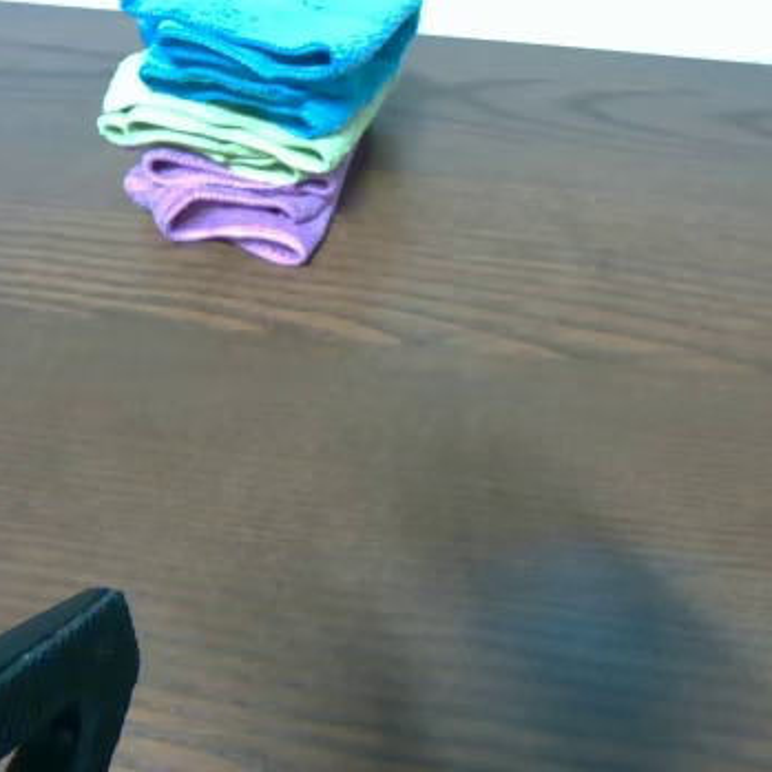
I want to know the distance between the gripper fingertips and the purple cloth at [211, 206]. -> 30.6 cm.
